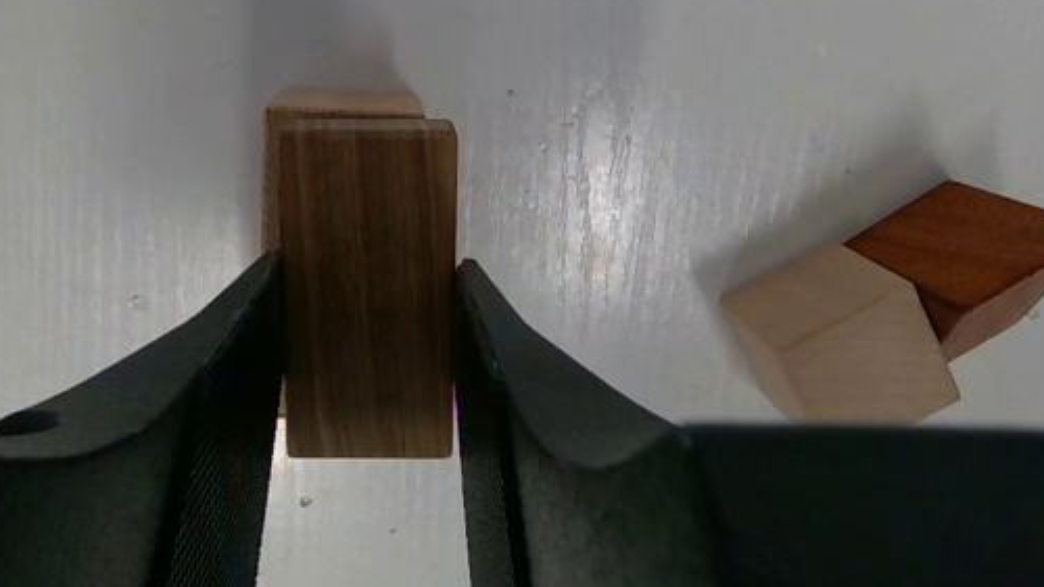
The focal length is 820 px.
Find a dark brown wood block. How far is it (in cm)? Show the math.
Location: (366, 182)
Edges: (367, 120), (367, 456)
Size in the image = 456 − 120 = 336 px
Physical size ≈ 5.9 cm
Depth = focal length × physical size ÷ size in the image = 820 × 5.9 ÷ 336 = 14.4 cm
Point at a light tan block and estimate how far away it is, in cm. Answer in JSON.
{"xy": [838, 341], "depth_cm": 16.2}
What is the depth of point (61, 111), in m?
0.175
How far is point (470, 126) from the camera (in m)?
0.179
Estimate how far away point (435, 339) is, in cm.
14.0
